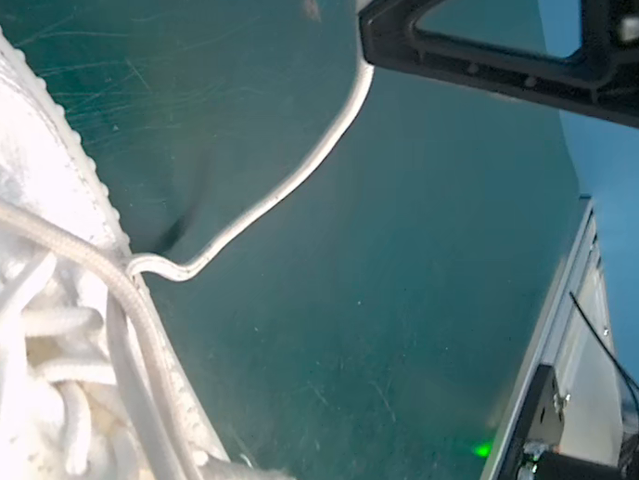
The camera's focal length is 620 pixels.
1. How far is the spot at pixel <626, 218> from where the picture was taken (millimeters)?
The depth of the spot at pixel <626, 218> is 687 mm.
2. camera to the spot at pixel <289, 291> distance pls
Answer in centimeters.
The distance from the camera to the spot at pixel <289, 291> is 27 cm.
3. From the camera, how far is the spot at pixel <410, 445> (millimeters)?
The spot at pixel <410, 445> is at a depth of 374 mm.
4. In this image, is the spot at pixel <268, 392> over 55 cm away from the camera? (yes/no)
No.
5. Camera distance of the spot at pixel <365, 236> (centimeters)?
Looking through the camera, the spot at pixel <365, 236> is about 33 cm away.
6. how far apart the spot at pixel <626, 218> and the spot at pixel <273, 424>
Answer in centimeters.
In the real scene, the spot at pixel <626, 218> and the spot at pixel <273, 424> are separated by 53 cm, point to point.
